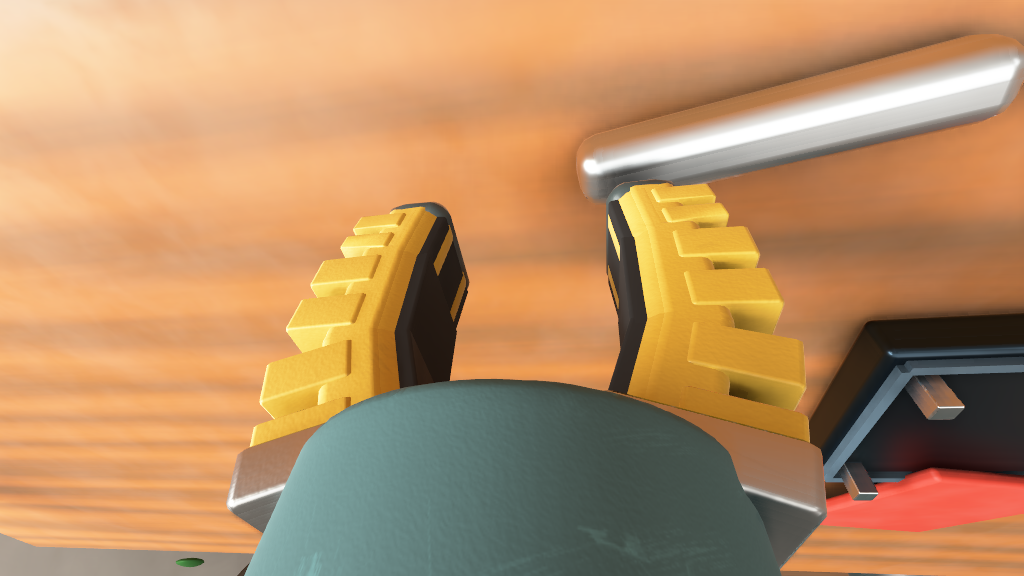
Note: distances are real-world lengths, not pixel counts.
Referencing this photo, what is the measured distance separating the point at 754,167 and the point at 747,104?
1.9 cm

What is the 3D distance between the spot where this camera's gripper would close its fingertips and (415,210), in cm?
3.4

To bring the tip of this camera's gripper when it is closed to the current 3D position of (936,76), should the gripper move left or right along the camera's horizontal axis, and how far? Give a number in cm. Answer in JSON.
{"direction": "right", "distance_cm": 10.6}

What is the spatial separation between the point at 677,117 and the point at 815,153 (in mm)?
41

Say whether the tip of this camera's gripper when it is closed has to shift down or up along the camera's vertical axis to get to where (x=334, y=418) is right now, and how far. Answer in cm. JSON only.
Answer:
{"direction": "down", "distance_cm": 2.4}

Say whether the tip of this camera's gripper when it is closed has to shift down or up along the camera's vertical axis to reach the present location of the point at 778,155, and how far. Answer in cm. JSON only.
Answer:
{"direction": "up", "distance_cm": 3.2}

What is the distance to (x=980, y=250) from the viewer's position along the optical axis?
0.169 m

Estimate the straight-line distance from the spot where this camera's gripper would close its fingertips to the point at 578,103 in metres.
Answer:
0.061

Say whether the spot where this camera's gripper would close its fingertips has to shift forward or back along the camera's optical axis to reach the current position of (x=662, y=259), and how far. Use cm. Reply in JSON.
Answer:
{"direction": "back", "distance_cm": 3.3}

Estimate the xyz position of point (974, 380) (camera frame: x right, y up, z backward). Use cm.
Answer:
(20.5, -4.1, -18.8)

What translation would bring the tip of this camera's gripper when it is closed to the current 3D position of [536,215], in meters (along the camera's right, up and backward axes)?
(0.005, 0.022, -0.054)

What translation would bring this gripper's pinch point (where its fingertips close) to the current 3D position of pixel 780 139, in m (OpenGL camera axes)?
(0.073, 0.036, -0.005)

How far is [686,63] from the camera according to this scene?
131mm

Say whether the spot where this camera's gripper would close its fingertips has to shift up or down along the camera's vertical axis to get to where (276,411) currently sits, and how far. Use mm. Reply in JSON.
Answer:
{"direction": "down", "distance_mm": 29}

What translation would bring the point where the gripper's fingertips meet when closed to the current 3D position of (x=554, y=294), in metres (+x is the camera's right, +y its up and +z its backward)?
(0.015, -0.010, -0.082)

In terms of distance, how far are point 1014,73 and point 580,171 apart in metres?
0.112

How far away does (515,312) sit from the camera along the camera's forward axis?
210mm

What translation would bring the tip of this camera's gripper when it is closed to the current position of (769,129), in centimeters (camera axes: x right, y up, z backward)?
(6.9, 3.8, -0.4)

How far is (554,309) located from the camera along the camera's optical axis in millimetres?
207

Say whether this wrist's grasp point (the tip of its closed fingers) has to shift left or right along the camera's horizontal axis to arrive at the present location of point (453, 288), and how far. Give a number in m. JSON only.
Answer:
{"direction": "left", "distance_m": 0.022}
